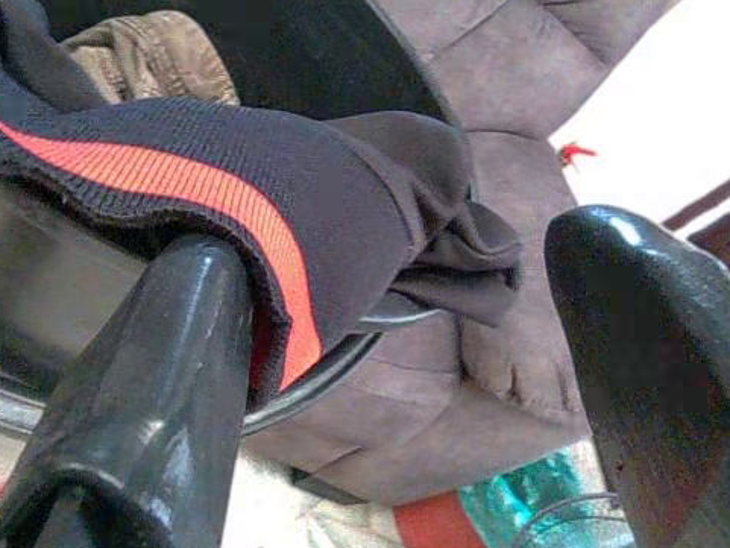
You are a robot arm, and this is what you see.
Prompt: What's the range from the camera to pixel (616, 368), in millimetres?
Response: Maybe 85 mm.

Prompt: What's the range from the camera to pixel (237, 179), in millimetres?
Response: Maybe 92 mm.

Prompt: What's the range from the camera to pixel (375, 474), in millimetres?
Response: Maybe 907 mm.

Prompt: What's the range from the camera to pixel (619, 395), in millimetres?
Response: Maybe 85 mm.

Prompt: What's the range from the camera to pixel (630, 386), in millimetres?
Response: Maybe 81 mm.

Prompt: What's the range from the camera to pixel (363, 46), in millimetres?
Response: Maybe 367 mm.

